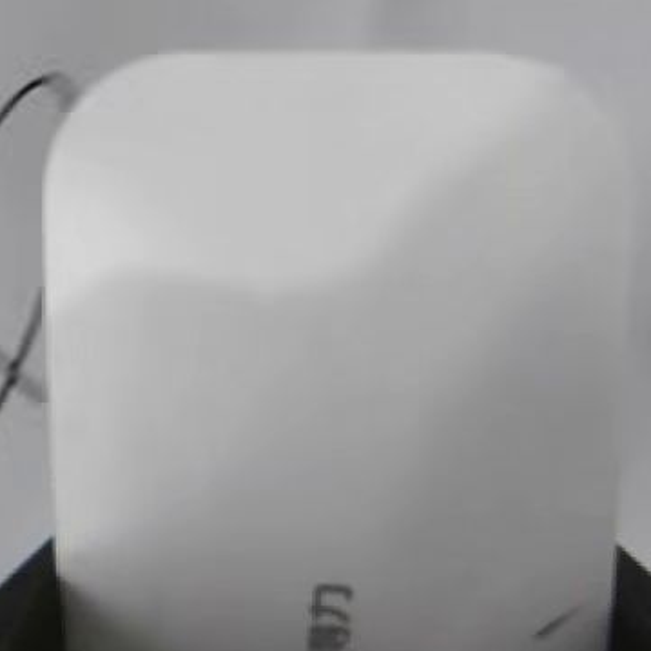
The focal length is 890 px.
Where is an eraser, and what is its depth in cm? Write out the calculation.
Pixel: (332, 359)
Edge pixels: (51, 445), (619, 445)
Apparent span = 619 − 51 = 568 px
Physical span ≈ 6.1 cm
Depth = focal length × physical span ÷ apparent span = 890 × 6.1 ÷ 568 = 9.6 cm
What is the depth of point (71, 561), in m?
0.10
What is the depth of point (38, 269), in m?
0.24
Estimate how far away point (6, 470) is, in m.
0.24
